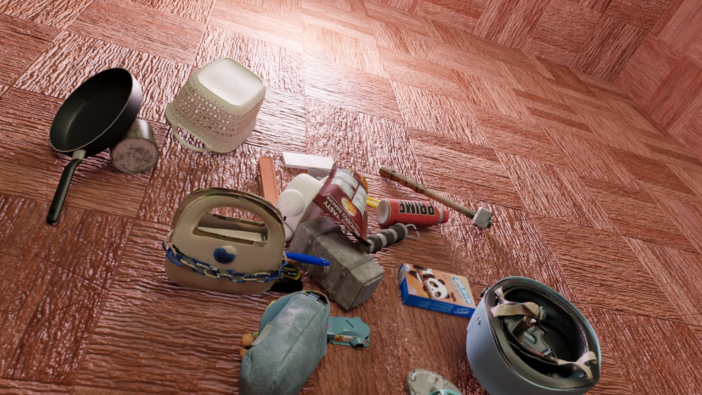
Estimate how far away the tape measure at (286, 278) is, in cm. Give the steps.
Edge pixels: (270, 287), (303, 287)
Physical span ≈ 5.9 cm
Apparent span = 303 - 270 = 33 px
Focal length ≈ 500 px
Distance from the camera = focal length * physical span / apparent span = 500 * 5.9 / 33 = 89.4 cm
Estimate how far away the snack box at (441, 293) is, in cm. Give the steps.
Edge pixels: (398, 282), (473, 299)
Physical span ≈ 15.7 cm
Apparent span = sqrt((473 - 398)^2 + (299 - 282)^2) = 77 px
Distance from the camera = focal length * physical span / apparent span = 500 * 15.7 / 77 = 101.9 cm
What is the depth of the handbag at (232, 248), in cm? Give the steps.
Edge pixels: (163, 241), (285, 240)
Physical span ≈ 19.7 cm
Apparent span = sqrt((285 - 163)^2 + (241 - 240)^2) = 122 px
Distance from the camera = focal length * physical span / apparent span = 500 * 19.7 / 122 = 80.7 cm
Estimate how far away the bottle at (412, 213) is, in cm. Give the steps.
Edge pixels: (376, 211), (449, 214)
Physical span ≈ 17.0 cm
Apparent span = sqrt((449 - 376)^2 + (214 - 211)^2) = 73 px
Distance from the camera = focal length * physical span / apparent span = 500 * 17.0 / 73 = 116.4 cm
